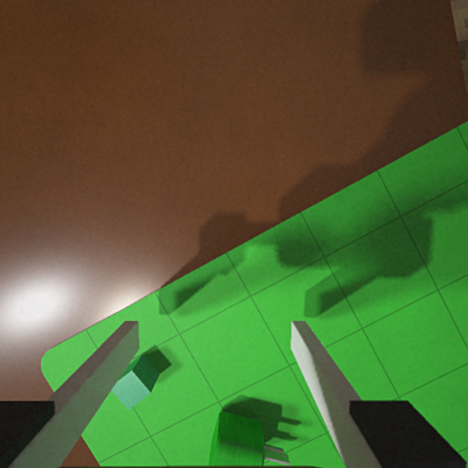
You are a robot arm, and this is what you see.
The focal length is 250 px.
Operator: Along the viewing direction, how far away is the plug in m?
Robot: Approximately 0.162 m
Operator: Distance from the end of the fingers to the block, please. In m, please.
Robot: Approximately 0.065 m
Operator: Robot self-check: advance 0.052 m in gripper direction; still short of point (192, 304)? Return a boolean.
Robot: False
